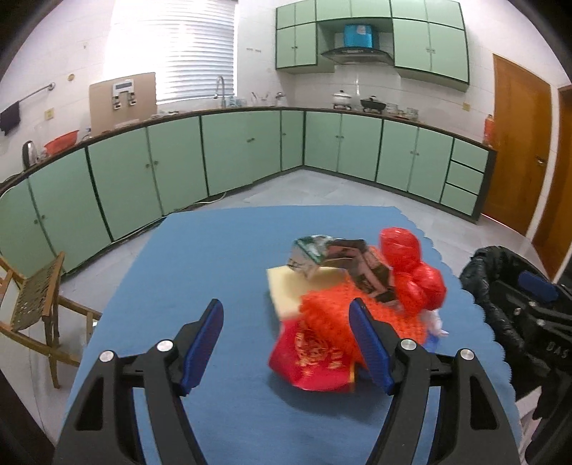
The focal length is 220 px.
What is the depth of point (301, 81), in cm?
234.8
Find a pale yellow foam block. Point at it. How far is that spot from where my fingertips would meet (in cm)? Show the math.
Where the fingertips would meet: at (285, 300), depth ~ 13.1 cm
Pale yellow foam block: at (286, 284), depth ~ 24.1 cm
Ahead = object depth - fingertip depth = 24.1 - 13.1 = 11.0 cm
Right of the fingertips ~ 0.1 cm
Down from the fingertips ~ 1.1 cm
Straight-line distance = sqrt(ahead**2 + right**2 + down**2) = sqrt(11.0**2 + 0.1**2 + 1.1**2) = 11.1 cm
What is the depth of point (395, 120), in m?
1.587
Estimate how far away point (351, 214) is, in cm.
45.9
